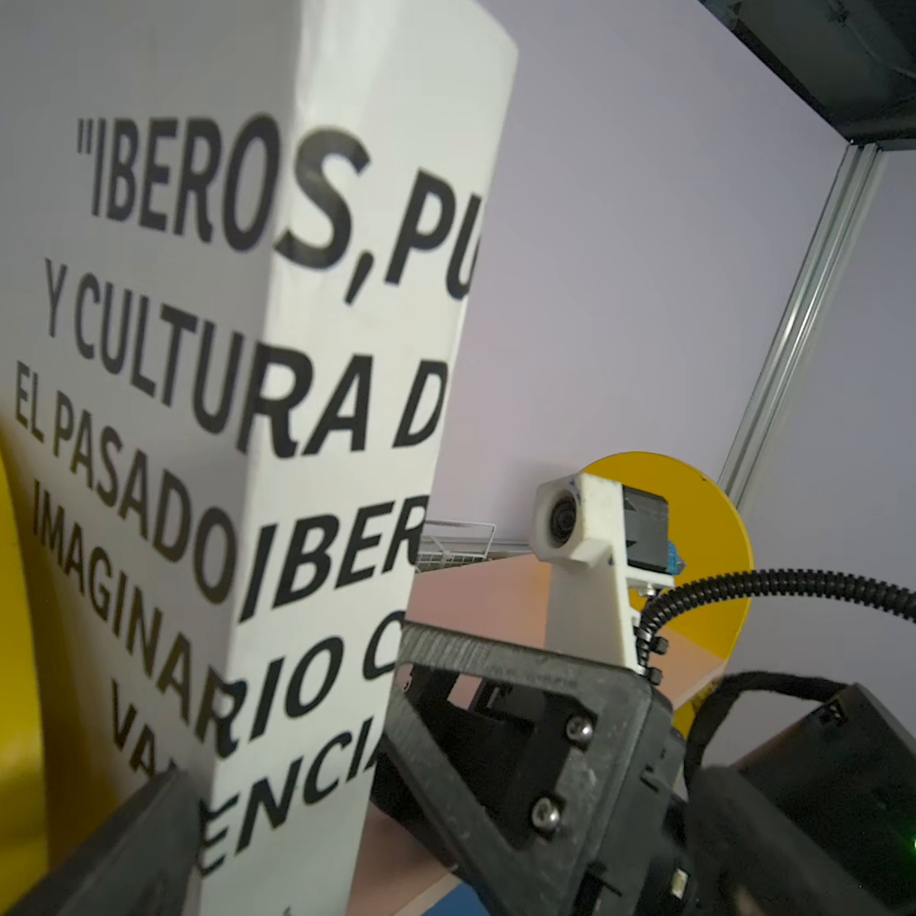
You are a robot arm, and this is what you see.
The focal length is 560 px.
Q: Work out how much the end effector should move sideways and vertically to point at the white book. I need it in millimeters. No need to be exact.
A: left 25, up 90
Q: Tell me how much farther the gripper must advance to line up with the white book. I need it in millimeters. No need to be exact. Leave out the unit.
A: 19
